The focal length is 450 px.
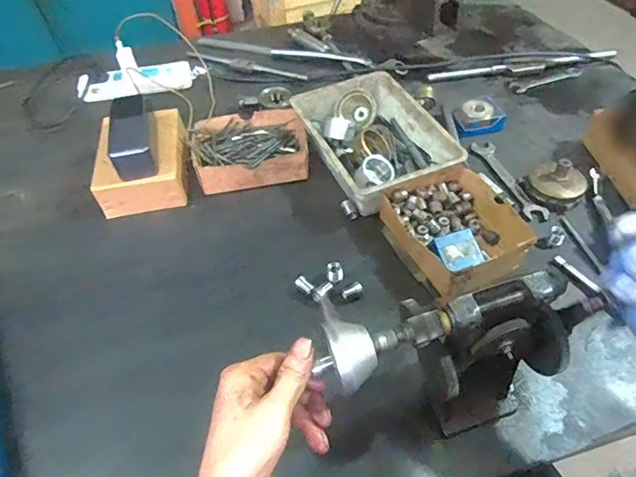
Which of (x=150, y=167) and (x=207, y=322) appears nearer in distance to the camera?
(x=207, y=322)

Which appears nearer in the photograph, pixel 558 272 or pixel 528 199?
pixel 558 272

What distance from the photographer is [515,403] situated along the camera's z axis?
1.538 ft

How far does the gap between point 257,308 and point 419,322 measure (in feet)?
0.939

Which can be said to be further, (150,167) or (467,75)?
(467,75)

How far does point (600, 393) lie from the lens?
0.482 m

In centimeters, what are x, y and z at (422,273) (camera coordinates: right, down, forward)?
(13.3, 4.4, 58.1)

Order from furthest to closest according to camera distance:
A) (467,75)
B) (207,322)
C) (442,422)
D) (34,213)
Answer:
(467,75) → (34,213) → (207,322) → (442,422)

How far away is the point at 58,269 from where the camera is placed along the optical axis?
23.45 inches

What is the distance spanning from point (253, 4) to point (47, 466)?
2277 millimetres

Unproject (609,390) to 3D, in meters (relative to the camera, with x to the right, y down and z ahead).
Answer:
(0.309, 0.162, 0.483)

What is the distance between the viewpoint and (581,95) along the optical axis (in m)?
0.839

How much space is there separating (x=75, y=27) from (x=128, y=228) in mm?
1826

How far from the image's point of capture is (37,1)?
1919 millimetres

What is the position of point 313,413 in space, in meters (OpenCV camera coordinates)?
(-0.003, 0.130, 0.338)

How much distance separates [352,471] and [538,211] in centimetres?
43.0

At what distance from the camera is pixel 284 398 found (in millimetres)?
304

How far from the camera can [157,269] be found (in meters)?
0.598

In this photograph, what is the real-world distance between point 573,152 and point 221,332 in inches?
24.39

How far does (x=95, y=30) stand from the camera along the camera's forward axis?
2057 millimetres

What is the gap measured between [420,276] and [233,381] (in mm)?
332

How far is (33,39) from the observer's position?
1.954m

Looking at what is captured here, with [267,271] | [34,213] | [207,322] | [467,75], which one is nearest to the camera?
[207,322]
